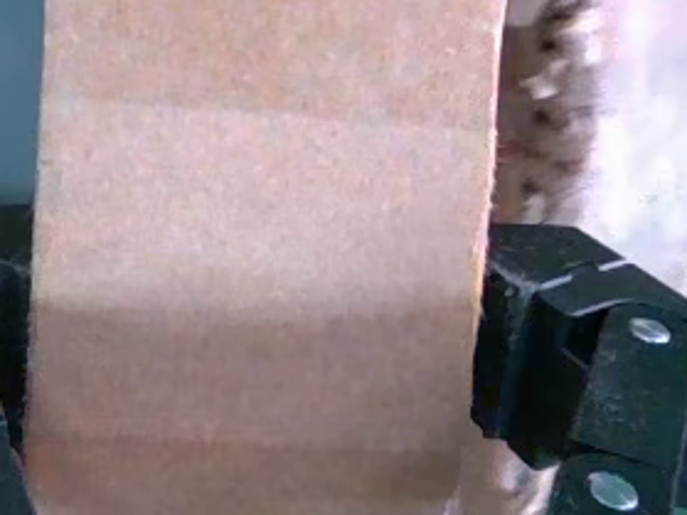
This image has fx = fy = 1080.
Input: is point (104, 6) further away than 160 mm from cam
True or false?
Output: false
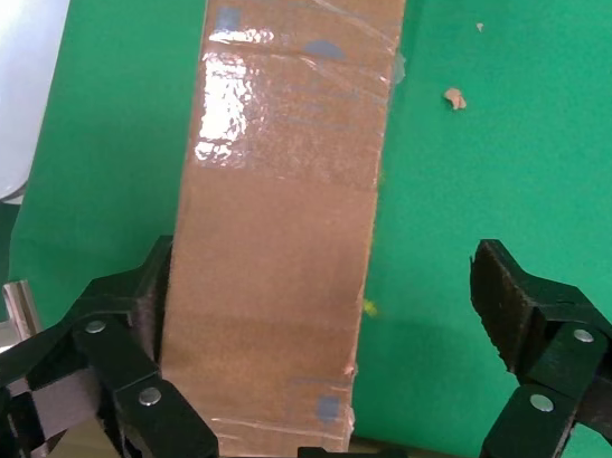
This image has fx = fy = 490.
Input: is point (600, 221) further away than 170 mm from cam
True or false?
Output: true
